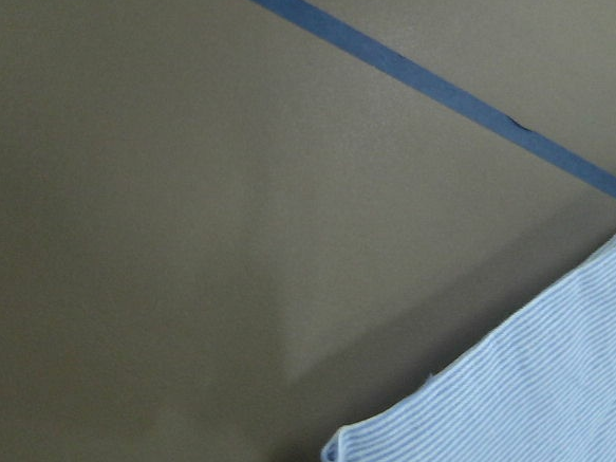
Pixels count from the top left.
The photo places the spot at [314, 217] at a depth of 16.9 cm.
distance from the spot at [392, 73] to the spot at [570, 173] is roughly 9.7 cm
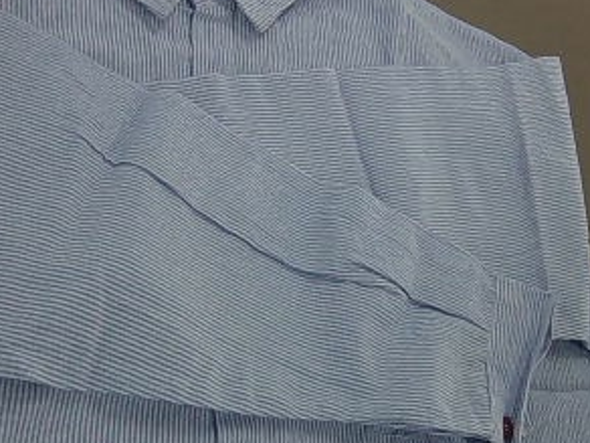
The photo places the spot at [463, 387] at a depth of 50.8 cm.
distance from the spot at [502, 144] to the spot at [399, 166] is roughly 9.0 cm
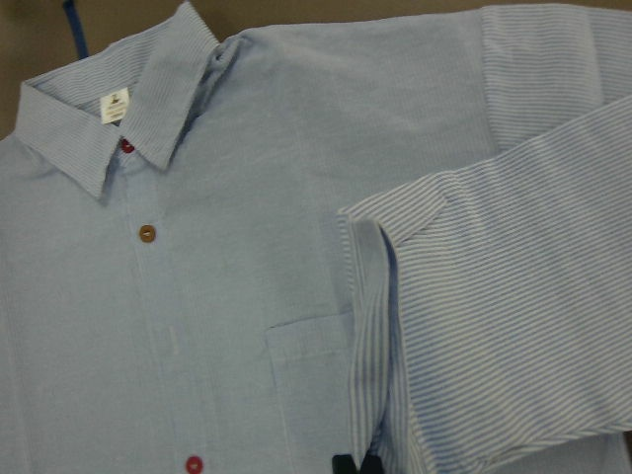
The photo places the spot at [616, 69] at a depth of 26.4 cm.
distance from the spot at [559, 168] to the spot at [33, 100] is roughly 39.2 cm
